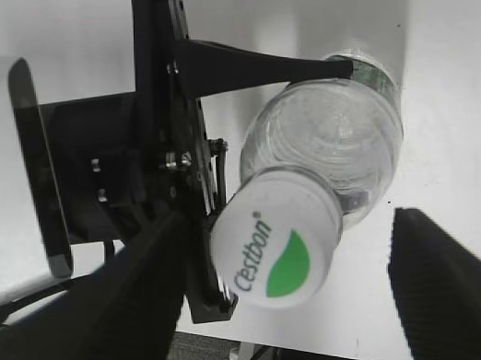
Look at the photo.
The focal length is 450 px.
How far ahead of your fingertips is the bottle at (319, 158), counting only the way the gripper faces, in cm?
The bottle at (319, 158): 4.0 cm.
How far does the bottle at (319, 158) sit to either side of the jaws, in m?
Probably 0.011 m to the right.
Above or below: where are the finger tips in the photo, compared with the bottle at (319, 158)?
In the photo, the finger tips are below the bottle at (319, 158).
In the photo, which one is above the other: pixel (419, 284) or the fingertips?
In the photo, the fingertips are above pixel (419, 284).
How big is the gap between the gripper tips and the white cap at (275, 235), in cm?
roughly 0.9 cm
